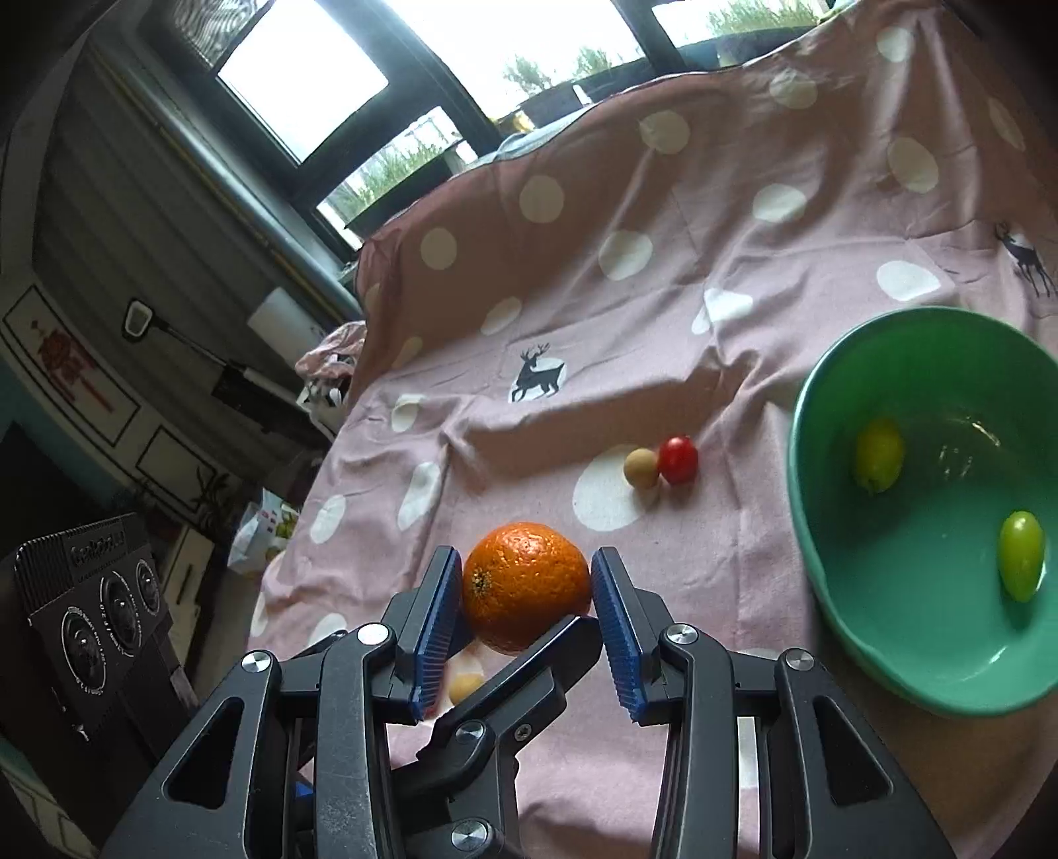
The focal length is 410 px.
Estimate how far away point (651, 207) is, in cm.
40.6
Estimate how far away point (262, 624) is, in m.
0.424
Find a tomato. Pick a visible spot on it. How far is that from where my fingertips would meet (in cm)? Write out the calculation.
Where the fingertips would meet: pixel (531, 566), depth ≈ 12.9 cm
Tomato: pixel (678, 457), depth ≈ 24.6 cm
Forward = object depth - fingertip depth = 24.6 - 12.9 = 11.7 cm
Right of the fingertips ≈ 9.4 cm
Down from the fingertips ≈ -3.4 cm
Straight-line distance = √(forward² + right² + down²) = √(11.7² + 9.4² + (-3.4)²) = 15.4 cm
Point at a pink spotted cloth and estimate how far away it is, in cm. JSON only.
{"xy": [678, 254], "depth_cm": 38.2}
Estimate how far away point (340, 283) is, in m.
1.175
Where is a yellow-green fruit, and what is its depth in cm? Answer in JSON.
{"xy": [876, 466], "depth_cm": 15.6}
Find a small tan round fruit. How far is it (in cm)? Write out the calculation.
Location: (641, 463)
Opposite edges: (641, 448), (641, 489)
Size in the image = 489 - 448 = 41 px
Physical size ≈ 2.7 cm
Depth = focal length × physical size / size in the image = 410 × 2.7 / 41 = 27.0 cm
